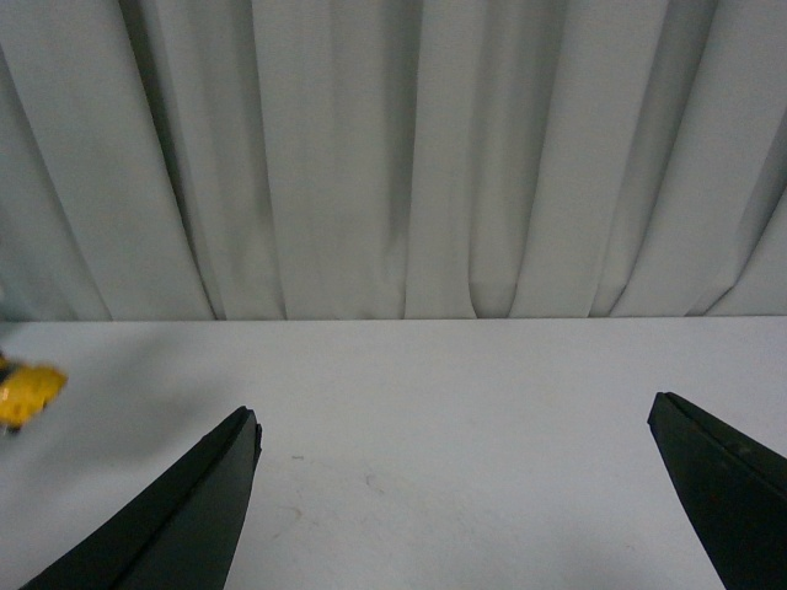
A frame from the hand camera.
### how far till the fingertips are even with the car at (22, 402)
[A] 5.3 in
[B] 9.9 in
A

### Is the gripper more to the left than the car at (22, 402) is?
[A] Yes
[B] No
B

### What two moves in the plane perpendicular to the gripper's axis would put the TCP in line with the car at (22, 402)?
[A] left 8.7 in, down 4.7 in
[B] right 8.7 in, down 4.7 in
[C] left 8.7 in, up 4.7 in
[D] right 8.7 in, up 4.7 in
A

